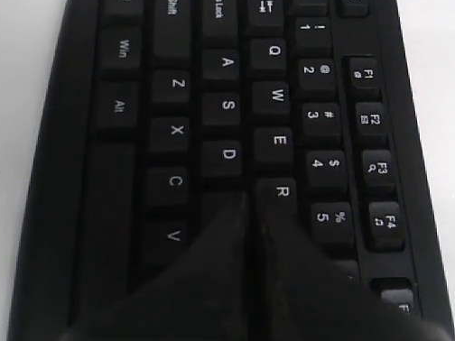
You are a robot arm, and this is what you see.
<question>Check whether the end effector's approach axis comes within 0.5 in of the keyboard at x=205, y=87.
[A] Yes
[B] No</question>
<answer>[B] No</answer>
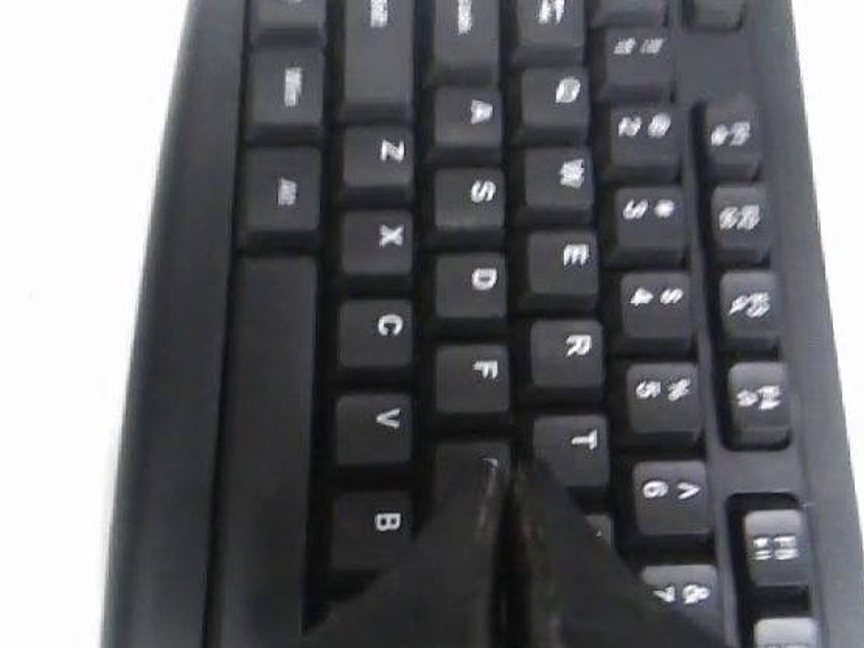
<question>Check whether the end effector's approach axis comes within 0.9 in of the keyboard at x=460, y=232.
[A] No
[B] Yes</question>
<answer>[A] No</answer>
